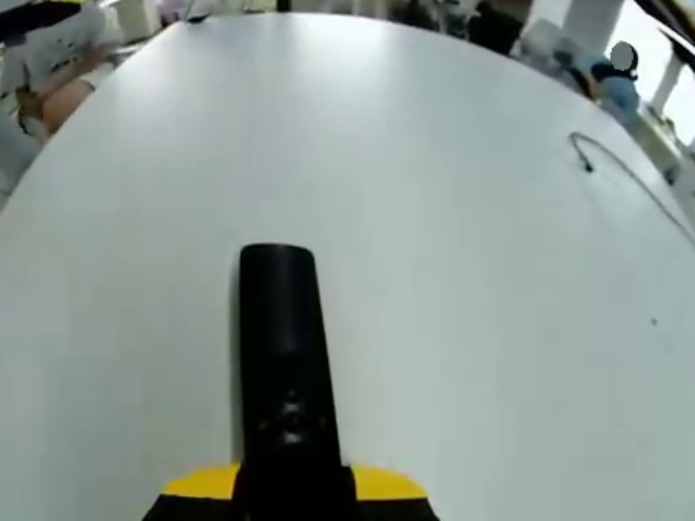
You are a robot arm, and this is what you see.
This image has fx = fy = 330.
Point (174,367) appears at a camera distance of 12.5 cm.
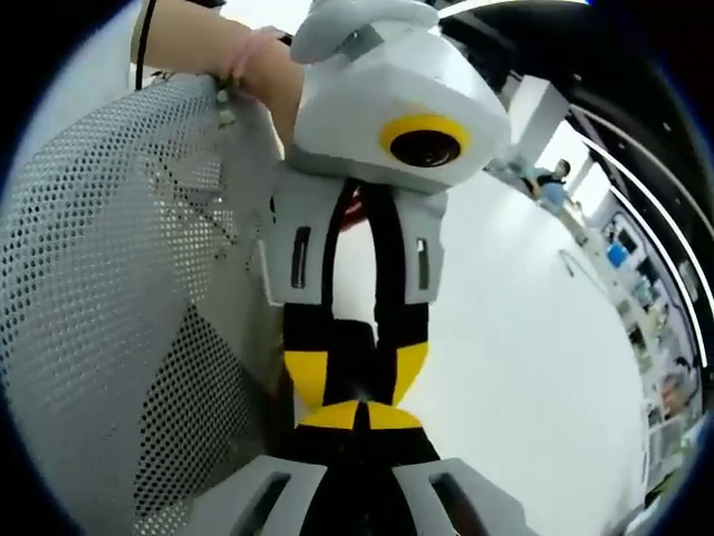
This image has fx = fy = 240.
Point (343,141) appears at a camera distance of 6.5 cm.
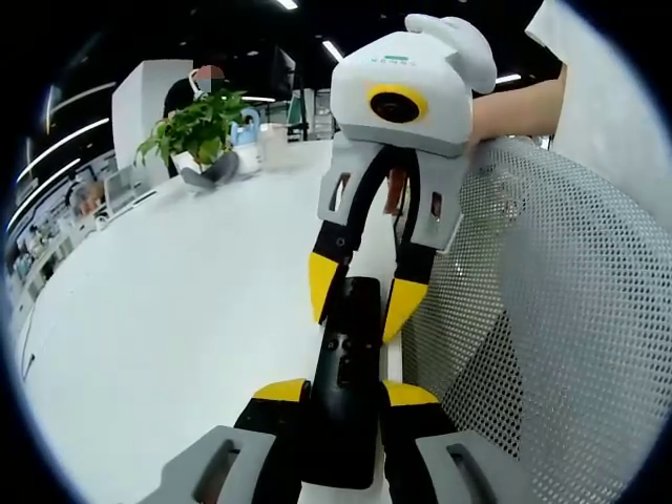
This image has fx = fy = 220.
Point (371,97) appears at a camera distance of 7.3 cm.
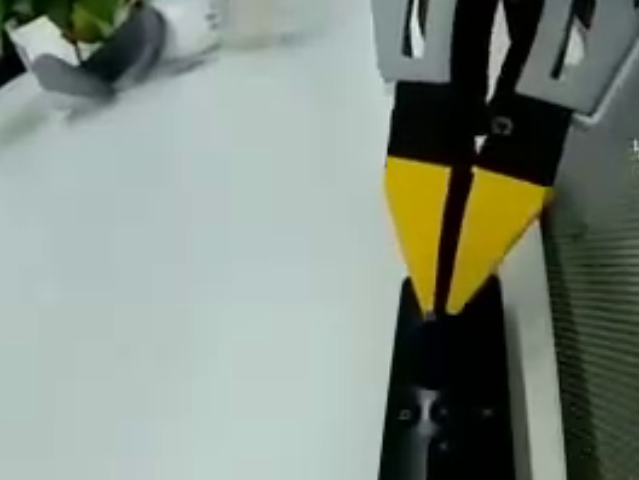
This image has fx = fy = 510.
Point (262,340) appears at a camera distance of 19.5 cm.
